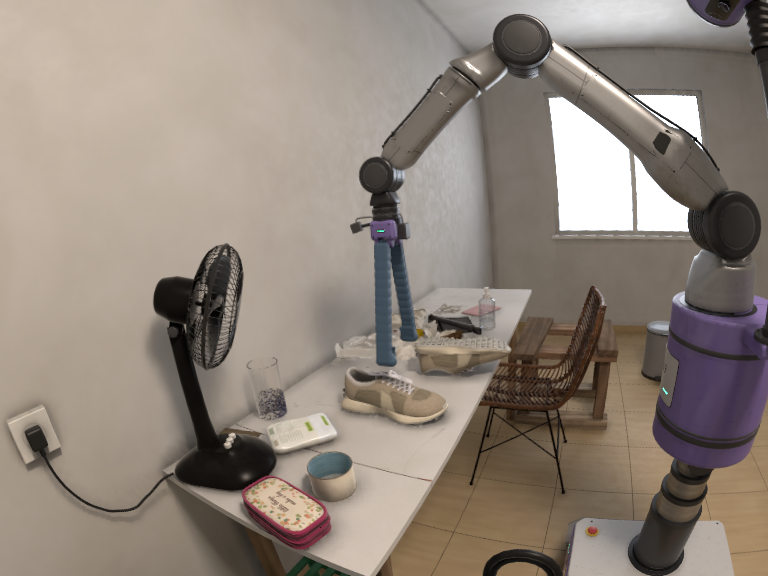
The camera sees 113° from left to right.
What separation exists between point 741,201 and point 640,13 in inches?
96.72

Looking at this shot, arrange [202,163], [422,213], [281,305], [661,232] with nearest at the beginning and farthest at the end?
[202,163] < [281,305] < [422,213] < [661,232]

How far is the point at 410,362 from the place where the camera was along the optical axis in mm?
1224

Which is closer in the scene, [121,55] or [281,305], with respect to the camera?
[121,55]

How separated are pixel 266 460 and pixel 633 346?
3145 mm

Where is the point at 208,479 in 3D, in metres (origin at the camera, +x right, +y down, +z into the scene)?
(-0.350, 0.382, 0.655)

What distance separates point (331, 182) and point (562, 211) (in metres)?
2.642

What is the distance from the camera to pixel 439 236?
2.249 metres

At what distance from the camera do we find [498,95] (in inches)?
123.35

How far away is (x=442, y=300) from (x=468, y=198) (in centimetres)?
120.6

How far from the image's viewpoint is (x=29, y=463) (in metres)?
0.443

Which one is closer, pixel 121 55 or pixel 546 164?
pixel 121 55

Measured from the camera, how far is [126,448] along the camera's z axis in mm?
641

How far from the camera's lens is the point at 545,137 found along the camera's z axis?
3.045 m

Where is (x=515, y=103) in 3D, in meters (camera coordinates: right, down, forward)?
(1.181, -1.658, 3.084)

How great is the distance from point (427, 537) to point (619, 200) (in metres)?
3.054

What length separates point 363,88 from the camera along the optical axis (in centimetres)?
145.5

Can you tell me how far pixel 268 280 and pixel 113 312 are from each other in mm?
463

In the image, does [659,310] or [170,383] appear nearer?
[170,383]

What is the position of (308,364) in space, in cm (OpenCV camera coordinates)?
(-24.0, 24.3, 120.2)

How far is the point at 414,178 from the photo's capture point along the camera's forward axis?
191.7 cm

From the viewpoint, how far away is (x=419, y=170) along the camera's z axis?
6.480ft

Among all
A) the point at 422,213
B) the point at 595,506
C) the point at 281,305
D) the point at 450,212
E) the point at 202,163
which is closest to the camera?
the point at 202,163
